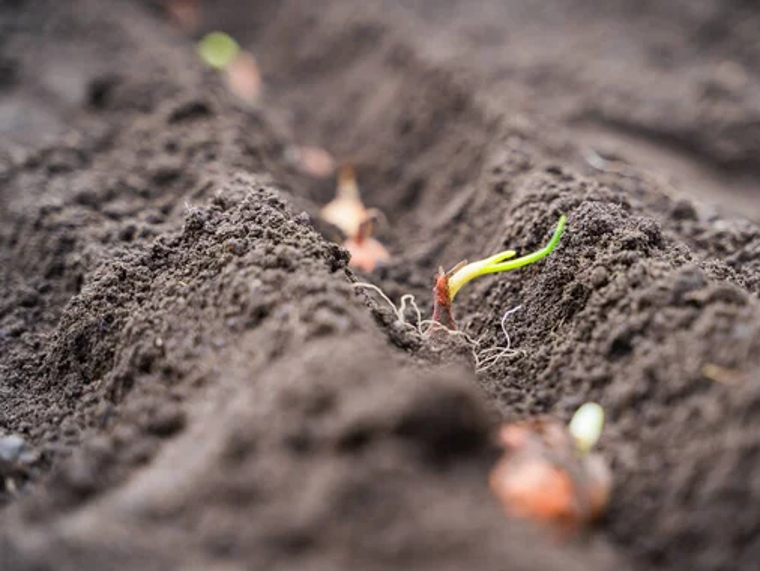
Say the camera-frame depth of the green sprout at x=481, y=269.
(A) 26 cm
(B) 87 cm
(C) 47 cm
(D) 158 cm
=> (A)
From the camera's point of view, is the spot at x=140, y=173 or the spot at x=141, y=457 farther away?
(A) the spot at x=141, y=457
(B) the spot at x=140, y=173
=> (B)
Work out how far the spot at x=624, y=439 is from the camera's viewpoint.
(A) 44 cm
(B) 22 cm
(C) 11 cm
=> (B)
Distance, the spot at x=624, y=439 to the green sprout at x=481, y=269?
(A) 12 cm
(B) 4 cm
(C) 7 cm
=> (C)
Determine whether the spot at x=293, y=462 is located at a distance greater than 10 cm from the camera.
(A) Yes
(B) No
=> (A)
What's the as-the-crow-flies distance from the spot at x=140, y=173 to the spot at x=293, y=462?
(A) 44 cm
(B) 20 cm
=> (B)
